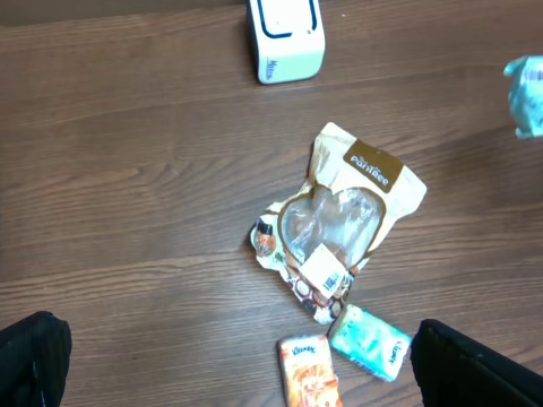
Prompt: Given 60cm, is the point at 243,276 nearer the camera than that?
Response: Yes

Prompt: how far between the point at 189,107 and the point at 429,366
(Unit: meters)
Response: They're about 0.461m apart.

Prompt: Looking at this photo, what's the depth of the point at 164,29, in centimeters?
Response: The point at 164,29 sits about 53.0cm away.

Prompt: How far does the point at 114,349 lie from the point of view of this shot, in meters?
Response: 0.387m, roughly.

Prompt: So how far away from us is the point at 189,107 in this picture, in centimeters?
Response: 49.3cm from the camera.

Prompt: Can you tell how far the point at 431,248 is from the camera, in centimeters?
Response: Approximately 47.3cm.

